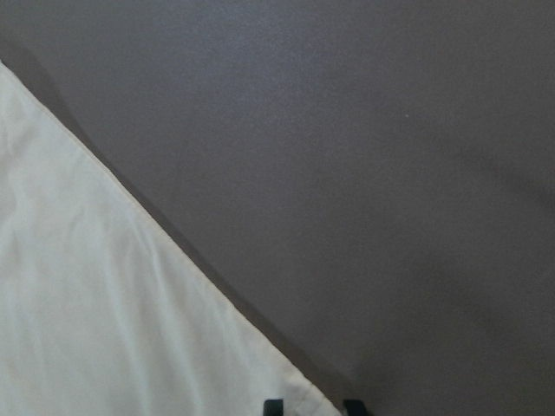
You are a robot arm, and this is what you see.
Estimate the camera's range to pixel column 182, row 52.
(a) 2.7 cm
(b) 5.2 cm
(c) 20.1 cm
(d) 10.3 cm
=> (c)
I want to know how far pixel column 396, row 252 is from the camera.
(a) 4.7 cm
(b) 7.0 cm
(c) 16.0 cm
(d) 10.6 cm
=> (c)
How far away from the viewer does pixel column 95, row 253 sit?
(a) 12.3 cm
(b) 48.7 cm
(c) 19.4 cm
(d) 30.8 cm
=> (c)
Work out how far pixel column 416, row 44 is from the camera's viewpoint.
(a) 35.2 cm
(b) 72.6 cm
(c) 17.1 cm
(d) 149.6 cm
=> (c)
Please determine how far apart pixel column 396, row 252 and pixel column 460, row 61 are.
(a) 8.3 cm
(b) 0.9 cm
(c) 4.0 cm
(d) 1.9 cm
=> (a)
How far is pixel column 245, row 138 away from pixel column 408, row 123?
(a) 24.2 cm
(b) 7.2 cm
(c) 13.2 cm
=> (b)
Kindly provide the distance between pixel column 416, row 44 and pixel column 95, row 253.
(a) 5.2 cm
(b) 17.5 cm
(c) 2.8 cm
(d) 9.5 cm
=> (b)
